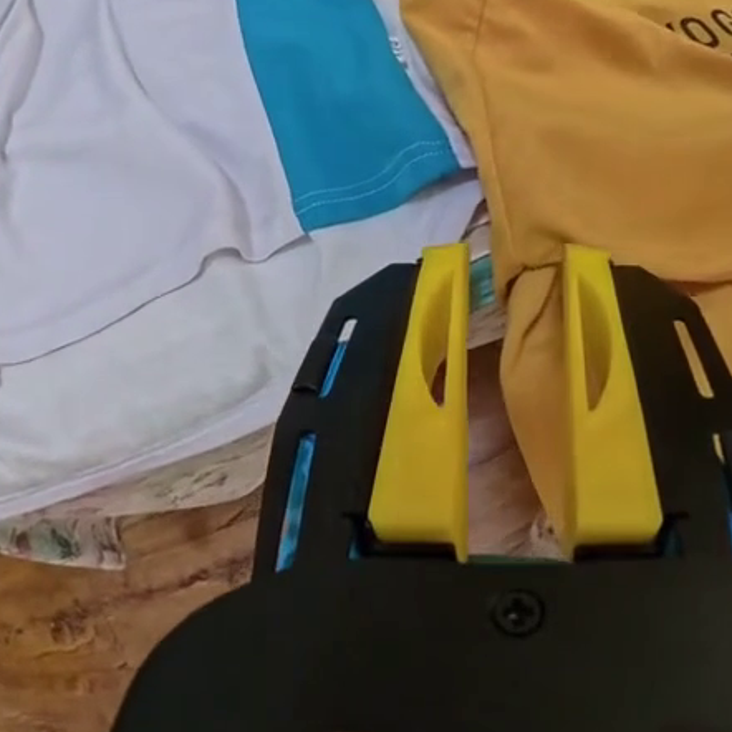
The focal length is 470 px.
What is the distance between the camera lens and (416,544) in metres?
0.07

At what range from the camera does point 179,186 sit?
23.6 centimetres

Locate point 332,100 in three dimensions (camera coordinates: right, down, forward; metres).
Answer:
(-0.026, -0.138, 0.226)

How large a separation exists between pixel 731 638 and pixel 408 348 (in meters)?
0.07

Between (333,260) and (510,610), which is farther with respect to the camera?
(333,260)

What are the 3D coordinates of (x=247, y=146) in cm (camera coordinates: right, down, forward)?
(-7.1, -11.3, 23.8)

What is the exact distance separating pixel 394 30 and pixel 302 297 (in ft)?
0.53

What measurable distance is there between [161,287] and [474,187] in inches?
6.73

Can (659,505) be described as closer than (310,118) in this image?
Yes

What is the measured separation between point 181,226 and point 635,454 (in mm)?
237

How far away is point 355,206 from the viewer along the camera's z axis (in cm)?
22.2

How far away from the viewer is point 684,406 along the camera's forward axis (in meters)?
0.07

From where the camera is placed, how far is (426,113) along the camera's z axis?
0.21 meters

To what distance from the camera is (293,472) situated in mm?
82

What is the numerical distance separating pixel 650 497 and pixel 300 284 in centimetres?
19.3

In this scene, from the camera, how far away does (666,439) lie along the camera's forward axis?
0.07 m

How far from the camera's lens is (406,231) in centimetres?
21.7

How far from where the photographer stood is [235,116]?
240mm

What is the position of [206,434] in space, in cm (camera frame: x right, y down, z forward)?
(-8.7, 3.8, 25.3)

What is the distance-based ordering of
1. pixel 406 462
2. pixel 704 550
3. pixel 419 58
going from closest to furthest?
pixel 704 550 → pixel 406 462 → pixel 419 58

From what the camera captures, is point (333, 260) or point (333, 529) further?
point (333, 260)

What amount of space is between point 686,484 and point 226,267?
0.717 feet

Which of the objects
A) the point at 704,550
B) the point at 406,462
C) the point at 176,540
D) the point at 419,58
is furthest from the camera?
the point at 176,540
